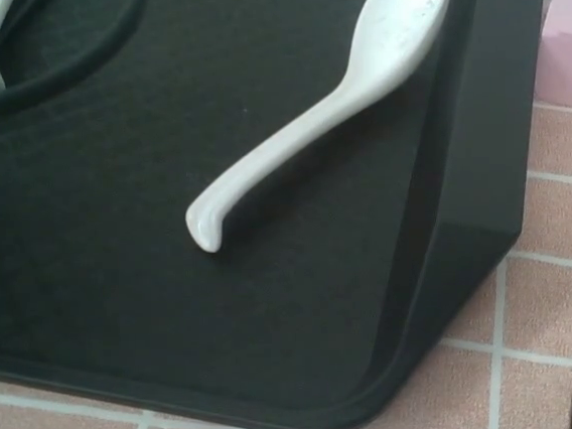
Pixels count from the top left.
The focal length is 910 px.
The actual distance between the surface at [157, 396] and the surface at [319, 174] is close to 4.3 inches.
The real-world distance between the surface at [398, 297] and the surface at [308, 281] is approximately 1.3 inches.
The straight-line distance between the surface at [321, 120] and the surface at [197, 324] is 3.4 inches.
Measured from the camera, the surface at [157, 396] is 10.6 inches away.
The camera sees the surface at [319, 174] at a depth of 13.4 inches.
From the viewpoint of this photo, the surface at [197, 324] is 11.7 inches away.
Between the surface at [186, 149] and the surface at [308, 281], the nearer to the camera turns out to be the surface at [308, 281].
